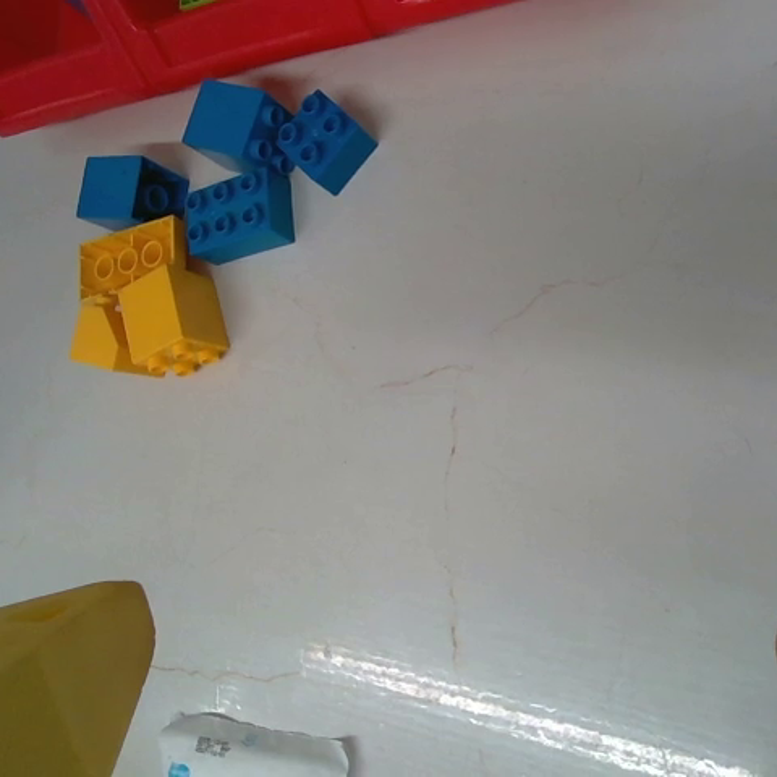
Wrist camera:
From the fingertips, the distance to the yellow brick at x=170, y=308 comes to 24 centimetres.
